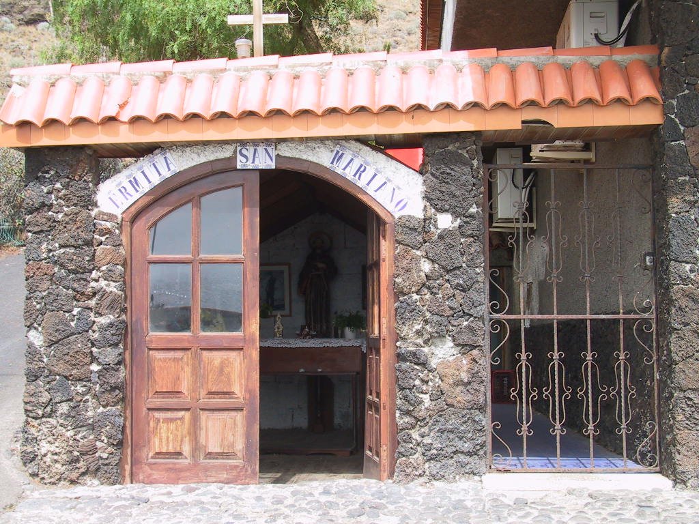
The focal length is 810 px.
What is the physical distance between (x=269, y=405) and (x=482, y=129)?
662 centimetres

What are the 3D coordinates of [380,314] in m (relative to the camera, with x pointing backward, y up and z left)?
(-6.68, -0.44, -0.26)

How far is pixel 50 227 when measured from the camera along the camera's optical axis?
6613 mm

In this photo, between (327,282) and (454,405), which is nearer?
(454,405)

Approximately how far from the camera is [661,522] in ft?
17.6

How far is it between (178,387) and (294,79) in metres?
2.71

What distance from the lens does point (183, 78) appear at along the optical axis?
6691 mm

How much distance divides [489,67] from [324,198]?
465 centimetres

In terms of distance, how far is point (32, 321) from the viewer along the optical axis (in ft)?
21.7

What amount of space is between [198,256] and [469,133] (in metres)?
2.43

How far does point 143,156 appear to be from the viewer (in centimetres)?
692

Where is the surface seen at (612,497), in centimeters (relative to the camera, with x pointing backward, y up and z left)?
(-595, -173, -194)

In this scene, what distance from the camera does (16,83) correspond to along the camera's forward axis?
673cm

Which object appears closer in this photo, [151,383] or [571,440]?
[151,383]

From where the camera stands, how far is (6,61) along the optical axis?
27016 millimetres

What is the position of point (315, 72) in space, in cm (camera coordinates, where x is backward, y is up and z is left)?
(-662, 155, 28)

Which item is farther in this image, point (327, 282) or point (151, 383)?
point (327, 282)

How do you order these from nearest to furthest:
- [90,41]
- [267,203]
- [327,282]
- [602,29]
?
[602,29] → [267,203] → [327,282] → [90,41]

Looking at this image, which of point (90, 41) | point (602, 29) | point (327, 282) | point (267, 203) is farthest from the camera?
point (90, 41)

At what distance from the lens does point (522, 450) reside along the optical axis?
7887 millimetres

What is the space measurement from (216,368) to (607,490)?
3.20 m

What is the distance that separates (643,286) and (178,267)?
390 centimetres

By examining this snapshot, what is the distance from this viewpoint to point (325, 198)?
35.8 ft
